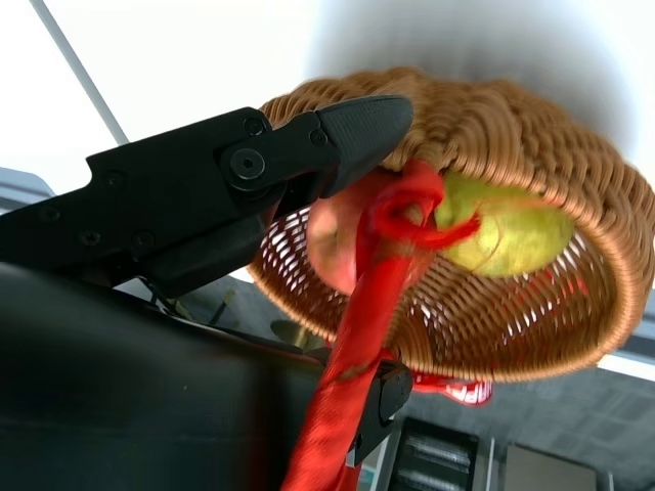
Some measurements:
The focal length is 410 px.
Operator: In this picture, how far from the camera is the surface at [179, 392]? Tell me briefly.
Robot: The depth is 7.0cm.
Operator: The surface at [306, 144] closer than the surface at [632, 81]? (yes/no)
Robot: yes
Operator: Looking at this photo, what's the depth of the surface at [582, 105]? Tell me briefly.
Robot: About 20.0cm from the camera.
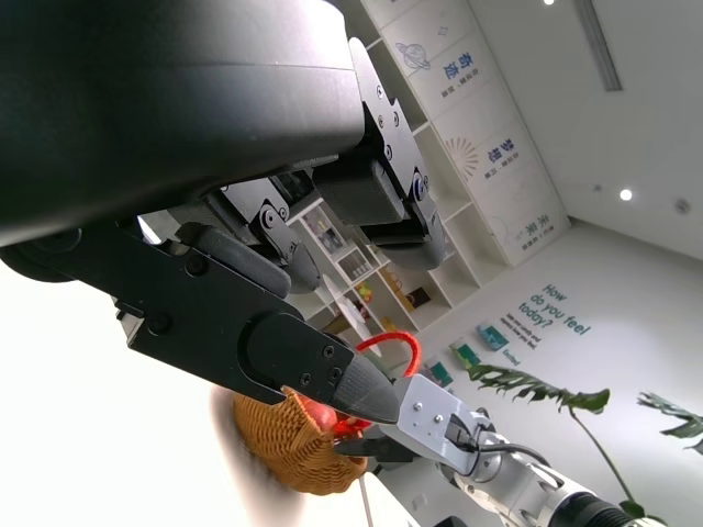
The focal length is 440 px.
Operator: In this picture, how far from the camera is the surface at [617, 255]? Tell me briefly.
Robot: The depth is 340.7cm.
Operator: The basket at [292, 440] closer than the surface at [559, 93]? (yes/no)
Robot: yes
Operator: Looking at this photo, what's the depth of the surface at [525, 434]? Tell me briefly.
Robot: About 278.9cm from the camera.
